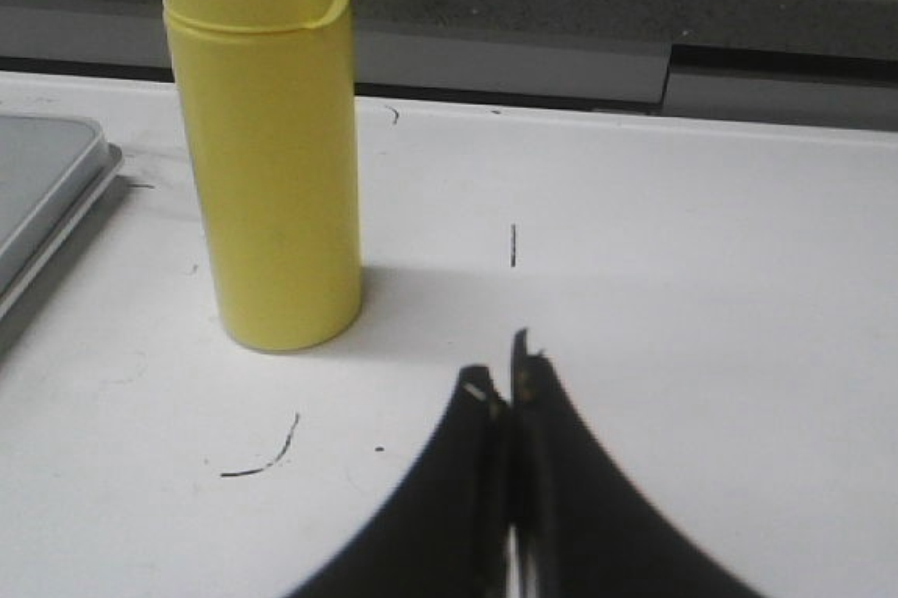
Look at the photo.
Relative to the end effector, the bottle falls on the left.
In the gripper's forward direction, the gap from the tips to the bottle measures 161 mm.
